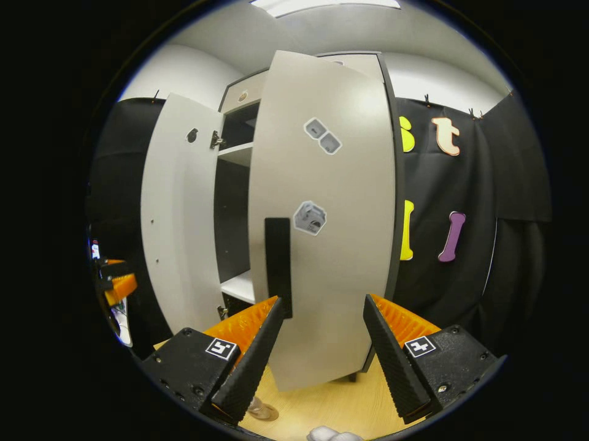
which is nearer, pixel x=235, y=209 or pixel x=213, y=213
[a] pixel x=235, y=209
[b] pixel x=213, y=213

[b] pixel x=213, y=213

which is nearer, pixel x=391, y=231 or pixel x=452, y=143
[a] pixel x=452, y=143
[b] pixel x=391, y=231

[b] pixel x=391, y=231

which is nearer, pixel x=222, y=185 or pixel x=416, y=158
[a] pixel x=222, y=185
[b] pixel x=416, y=158

[a] pixel x=222, y=185

Under 200 mm from the camera, pixel x=364, y=143?
[a] Yes
[b] No

[b] No

Now find how far pixel x=452, y=143 is from pixel x=416, y=158.
[a] 766 mm
[b] 1259 mm
[c] 466 mm
[d] 284 mm

[d] 284 mm

